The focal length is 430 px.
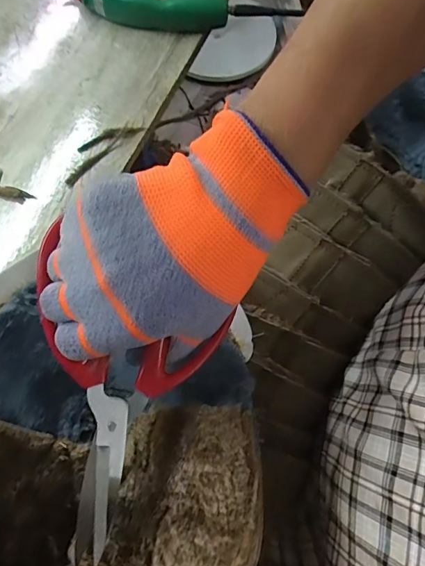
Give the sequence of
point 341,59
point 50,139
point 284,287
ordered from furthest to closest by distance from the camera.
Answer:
point 50,139 > point 284,287 > point 341,59

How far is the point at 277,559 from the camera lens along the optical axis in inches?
14.23

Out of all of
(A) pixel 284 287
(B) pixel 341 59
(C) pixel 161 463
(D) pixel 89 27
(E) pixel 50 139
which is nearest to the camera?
(B) pixel 341 59

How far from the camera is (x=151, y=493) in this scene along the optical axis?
247 millimetres

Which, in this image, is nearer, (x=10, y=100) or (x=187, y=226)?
(x=187, y=226)

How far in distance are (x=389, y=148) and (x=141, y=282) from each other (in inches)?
11.94

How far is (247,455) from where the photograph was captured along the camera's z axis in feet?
0.756

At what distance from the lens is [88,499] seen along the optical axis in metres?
0.231

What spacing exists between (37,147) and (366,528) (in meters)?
0.502

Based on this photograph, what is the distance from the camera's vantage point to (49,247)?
21.8 cm

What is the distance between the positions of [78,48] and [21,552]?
1.924ft

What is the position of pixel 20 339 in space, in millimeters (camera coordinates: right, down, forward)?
(-111, 32, 249)

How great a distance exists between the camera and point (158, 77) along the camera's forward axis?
0.554 metres

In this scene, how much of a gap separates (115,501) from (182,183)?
0.180 m

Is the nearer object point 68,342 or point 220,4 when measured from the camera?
point 68,342

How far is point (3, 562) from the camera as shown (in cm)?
23.1

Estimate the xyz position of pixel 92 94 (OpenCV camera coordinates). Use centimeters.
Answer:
(-15.2, -24.0, 54.5)

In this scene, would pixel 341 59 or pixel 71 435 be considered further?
pixel 71 435

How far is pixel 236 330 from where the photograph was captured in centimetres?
26.5

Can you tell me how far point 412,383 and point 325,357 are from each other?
0.107 meters

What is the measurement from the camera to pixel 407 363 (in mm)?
234

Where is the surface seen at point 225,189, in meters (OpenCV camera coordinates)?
(0.005, -0.041, 0.191)

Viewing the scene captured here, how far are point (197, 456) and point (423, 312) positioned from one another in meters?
0.144
